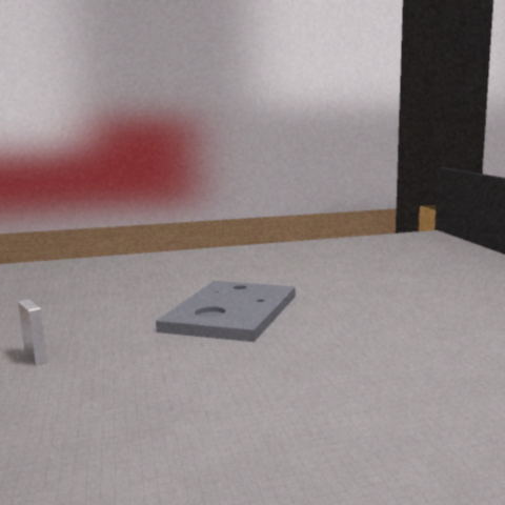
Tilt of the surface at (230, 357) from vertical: 90°
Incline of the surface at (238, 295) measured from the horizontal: 2°
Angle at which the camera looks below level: 14°
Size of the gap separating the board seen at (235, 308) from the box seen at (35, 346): 157mm
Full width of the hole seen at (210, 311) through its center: 48mm
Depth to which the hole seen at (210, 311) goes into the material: 8mm
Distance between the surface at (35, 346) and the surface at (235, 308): 289mm
